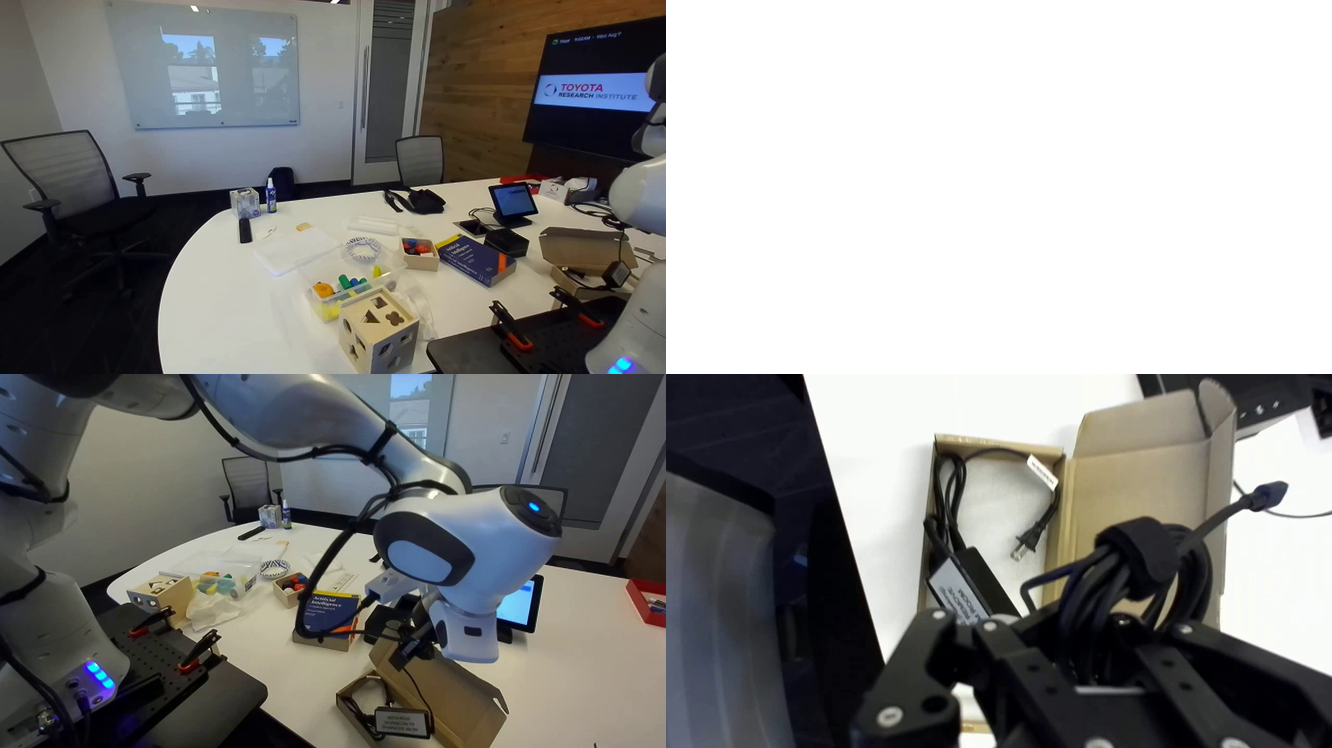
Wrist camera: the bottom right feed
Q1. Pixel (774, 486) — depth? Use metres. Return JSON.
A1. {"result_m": 1.100}

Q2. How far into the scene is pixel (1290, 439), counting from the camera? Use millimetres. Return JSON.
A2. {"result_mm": 453}

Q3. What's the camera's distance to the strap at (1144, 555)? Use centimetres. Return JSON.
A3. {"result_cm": 12.6}

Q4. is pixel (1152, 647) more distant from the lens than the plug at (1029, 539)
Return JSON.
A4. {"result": false}

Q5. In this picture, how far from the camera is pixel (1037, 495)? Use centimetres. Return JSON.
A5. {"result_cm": 40.8}

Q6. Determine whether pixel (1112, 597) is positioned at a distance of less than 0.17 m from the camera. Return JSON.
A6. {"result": true}

